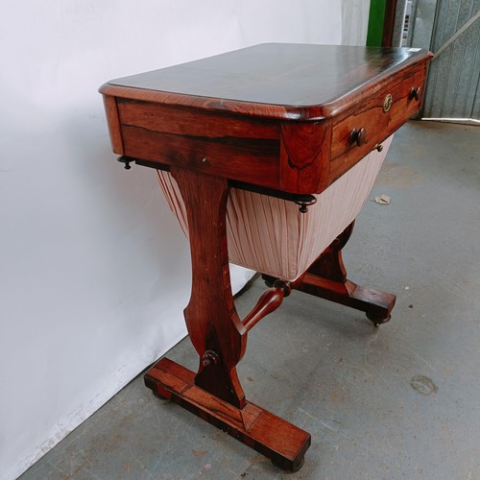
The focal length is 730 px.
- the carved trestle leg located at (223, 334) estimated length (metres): 0.62
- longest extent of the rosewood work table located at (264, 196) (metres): 0.69
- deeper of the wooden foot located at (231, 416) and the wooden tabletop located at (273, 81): wooden foot
